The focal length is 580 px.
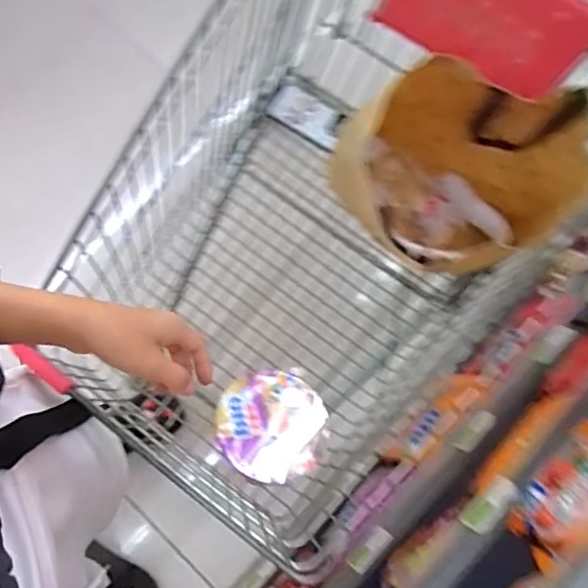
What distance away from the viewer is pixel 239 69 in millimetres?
783

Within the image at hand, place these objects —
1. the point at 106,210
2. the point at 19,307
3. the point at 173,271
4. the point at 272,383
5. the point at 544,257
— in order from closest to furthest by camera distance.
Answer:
the point at 19,307 < the point at 106,210 < the point at 272,383 < the point at 173,271 < the point at 544,257

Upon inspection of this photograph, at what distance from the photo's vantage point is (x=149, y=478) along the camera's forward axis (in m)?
1.218

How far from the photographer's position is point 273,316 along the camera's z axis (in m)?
0.930

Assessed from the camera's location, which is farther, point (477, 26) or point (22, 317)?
point (477, 26)

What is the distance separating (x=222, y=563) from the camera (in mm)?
1193

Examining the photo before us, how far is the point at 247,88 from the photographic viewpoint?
33.78 inches

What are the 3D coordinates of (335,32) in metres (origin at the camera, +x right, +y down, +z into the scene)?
(0.056, -0.405, 0.939)

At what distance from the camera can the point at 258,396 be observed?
76.5 centimetres

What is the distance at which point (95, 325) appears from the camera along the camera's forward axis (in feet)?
1.298

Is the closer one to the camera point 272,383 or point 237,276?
point 272,383

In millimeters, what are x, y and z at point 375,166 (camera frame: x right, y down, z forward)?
(122, -206, 985)

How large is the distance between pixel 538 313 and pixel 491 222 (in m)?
0.404

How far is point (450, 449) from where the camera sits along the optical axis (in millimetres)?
1070

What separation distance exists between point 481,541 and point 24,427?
0.601m

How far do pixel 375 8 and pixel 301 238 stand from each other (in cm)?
35.2

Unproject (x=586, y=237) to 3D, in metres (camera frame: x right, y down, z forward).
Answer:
(0.593, -0.117, 1.349)

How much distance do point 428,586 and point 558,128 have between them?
1.959 feet

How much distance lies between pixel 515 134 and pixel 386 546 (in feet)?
2.102

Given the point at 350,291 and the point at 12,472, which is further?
the point at 350,291

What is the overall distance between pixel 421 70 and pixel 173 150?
30.5 centimetres

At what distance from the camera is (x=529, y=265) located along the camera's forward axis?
1403 mm

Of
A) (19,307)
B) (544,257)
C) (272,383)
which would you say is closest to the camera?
(19,307)
